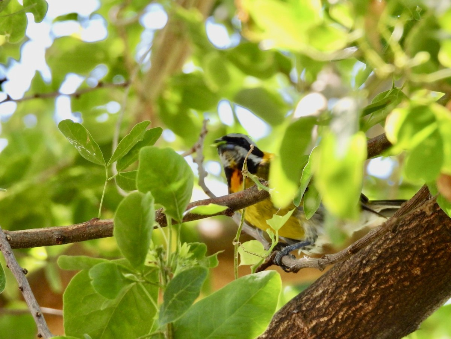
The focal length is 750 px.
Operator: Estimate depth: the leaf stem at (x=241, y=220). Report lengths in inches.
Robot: 21.3in
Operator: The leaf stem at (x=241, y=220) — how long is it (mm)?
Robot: 100mm
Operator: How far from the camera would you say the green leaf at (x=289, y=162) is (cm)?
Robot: 41.5cm
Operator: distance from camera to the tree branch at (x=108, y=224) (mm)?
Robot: 572mm
